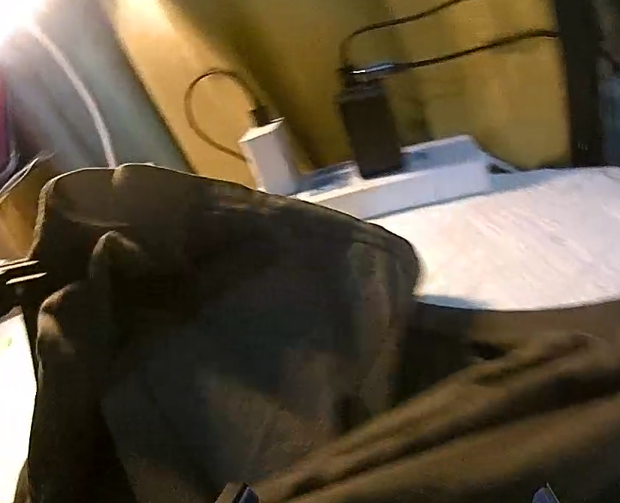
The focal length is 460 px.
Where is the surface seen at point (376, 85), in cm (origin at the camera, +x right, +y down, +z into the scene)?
(4.2, -12.0, 31.4)

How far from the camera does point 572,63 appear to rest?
0.884 feet

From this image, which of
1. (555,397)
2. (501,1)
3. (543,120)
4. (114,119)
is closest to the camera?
(555,397)

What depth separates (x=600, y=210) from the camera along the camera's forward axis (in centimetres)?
25.7

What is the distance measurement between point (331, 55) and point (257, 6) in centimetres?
7.3

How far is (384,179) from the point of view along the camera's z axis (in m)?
0.34

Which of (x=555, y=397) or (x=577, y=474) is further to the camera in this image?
(x=555, y=397)

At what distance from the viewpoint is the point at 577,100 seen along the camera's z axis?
0.942 feet

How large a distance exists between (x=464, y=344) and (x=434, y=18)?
0.24 metres

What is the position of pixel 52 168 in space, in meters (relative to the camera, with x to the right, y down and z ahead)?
(-0.312, -0.118, 0.494)

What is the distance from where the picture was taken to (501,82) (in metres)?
0.30

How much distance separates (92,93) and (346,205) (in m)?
0.30

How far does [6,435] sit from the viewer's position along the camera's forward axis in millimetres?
296

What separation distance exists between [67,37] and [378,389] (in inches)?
17.08

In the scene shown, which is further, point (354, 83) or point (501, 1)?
point (354, 83)

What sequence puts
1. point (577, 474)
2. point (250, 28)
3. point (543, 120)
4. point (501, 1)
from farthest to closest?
point (250, 28), point (543, 120), point (501, 1), point (577, 474)

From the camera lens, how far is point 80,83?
0.41 m

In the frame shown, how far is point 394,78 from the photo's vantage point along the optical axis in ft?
1.15

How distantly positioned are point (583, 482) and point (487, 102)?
0.945 feet

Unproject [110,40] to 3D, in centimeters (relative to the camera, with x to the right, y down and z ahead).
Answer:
(-19.6, -21.3, 38.7)

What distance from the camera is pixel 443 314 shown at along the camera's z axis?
0.22 metres

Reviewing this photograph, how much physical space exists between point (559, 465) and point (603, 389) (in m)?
0.03
